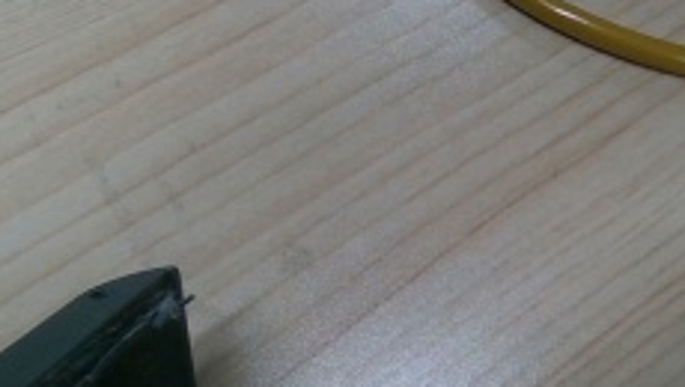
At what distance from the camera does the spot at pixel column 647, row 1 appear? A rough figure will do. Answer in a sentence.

The spot at pixel column 647, row 1 has a depth from the camera of 17 cm.

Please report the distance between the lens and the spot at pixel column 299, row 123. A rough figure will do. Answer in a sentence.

From the lens, the spot at pixel column 299, row 123 is about 16 cm away.

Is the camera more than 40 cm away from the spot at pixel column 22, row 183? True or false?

False

